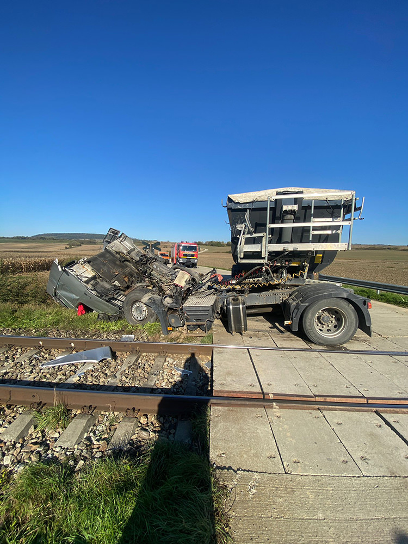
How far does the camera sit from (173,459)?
248cm

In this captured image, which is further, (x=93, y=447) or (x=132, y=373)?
(x=132, y=373)

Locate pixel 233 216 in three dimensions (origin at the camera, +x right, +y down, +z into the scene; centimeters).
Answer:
(76, -146, 654)

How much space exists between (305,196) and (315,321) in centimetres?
272

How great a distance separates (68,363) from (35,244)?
269 ft

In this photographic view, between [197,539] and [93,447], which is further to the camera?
[93,447]

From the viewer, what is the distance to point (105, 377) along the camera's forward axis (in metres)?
4.32

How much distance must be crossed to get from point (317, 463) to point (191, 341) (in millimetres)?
3717

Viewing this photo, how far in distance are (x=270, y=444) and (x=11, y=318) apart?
7.99 metres

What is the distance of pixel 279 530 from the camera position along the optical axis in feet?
5.93

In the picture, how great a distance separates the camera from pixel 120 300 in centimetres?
739

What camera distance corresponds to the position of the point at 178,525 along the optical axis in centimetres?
183

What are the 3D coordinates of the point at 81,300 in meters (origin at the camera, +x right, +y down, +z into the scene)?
(-3.61, 0.84, 7.33)

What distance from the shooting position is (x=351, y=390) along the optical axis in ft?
11.6

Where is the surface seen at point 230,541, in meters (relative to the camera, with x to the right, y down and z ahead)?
(0.19, 1.88, 1.73)

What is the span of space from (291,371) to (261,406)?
1144 mm

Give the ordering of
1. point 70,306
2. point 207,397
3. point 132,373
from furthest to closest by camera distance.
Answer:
point 70,306 → point 132,373 → point 207,397

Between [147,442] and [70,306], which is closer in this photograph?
[147,442]

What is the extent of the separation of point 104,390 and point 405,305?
11.2 m

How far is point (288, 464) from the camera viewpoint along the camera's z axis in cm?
234

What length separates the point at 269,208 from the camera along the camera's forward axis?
18.6 feet

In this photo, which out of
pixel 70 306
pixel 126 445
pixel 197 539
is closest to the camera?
pixel 197 539

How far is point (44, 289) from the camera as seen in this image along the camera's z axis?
10.1 meters
